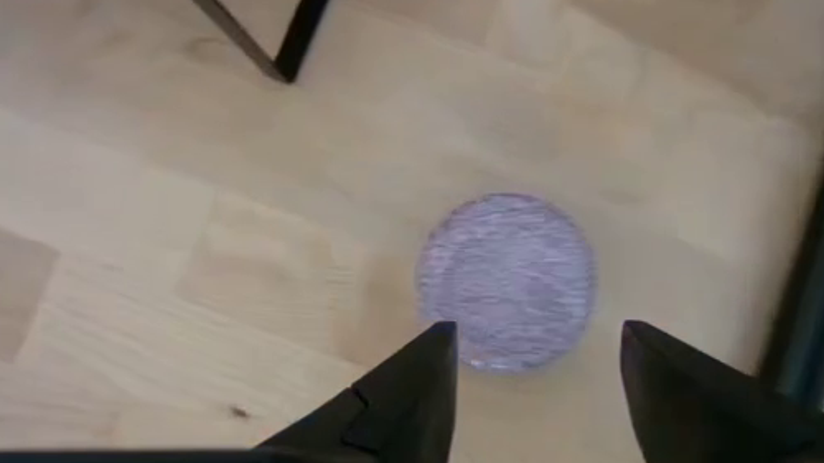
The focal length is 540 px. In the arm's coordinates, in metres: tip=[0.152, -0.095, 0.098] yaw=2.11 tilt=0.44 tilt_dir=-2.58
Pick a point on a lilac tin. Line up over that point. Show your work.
Lilac tin: pixel (503, 282)
Going straight down, the gripper lands at: (518, 320)
Error right in the image ≈ -0.005 m
Error up in the image ≈ 0.013 m
Image right, in the arm's axes = (cos(yaw), sin(yaw)) = (cos(2.11), sin(2.11)) = (-0.513, 0.858)
Image up, in the arm's axes = (-sin(yaw), cos(yaw)) = (-0.858, -0.513)
Move = error right * image right + error up * image up = -0.005 * (-0.513, 0.858) + 0.013 * (-0.858, -0.513) = (-0.009, -0.011) m
Goal = tip + move = (0.152, -0.095) + (-0.009, -0.011) = (0.143, -0.106) m
Length of the move = sqrt((-0.009)^2 + (-0.011)^2) = 0.014 m
Lined up to begin with (within 0.02 m)? 0.014 < 0.02, so yes
